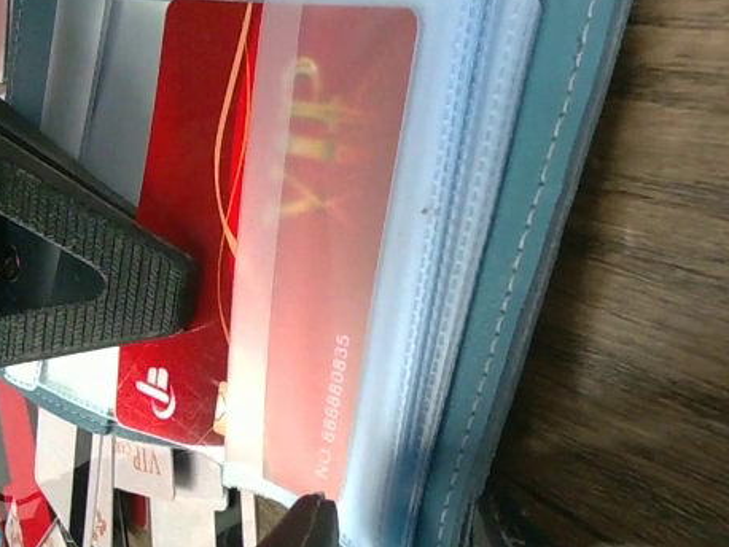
How much more distant from the viewpoint is the point at x=131, y=279 than the point at x=697, y=468?
Options: 151mm | 81mm | 43mm

43mm

Measure the point at x=45, y=471 to the point at x=131, y=279, straight line.
Options: 296mm | 143mm | 609mm | 70mm

143mm

Along the viewing direction, how far away is the point at x=136, y=104?
Options: 65mm | 124mm

124mm

Is the point at x=570, y=62 or is the point at x=45, y=471 the farther one from the camera?
Options: the point at x=570, y=62 | the point at x=45, y=471

the point at x=45, y=471

what is distance of the point at x=486, y=99 to the camera
Options: 84mm | 49mm

84mm

